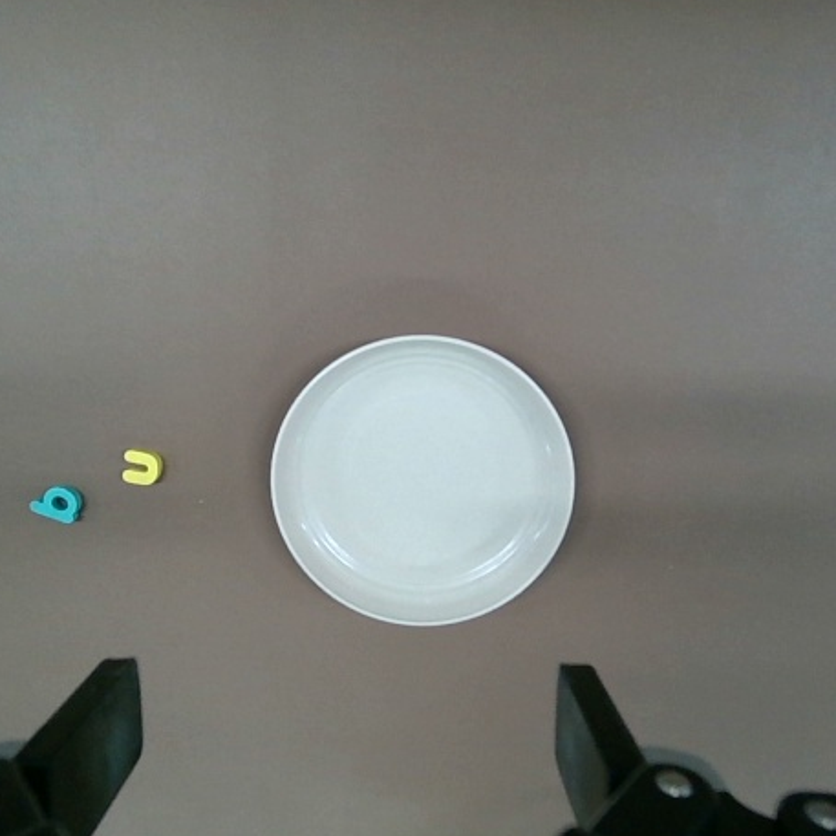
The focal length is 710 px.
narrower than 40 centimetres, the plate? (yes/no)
yes
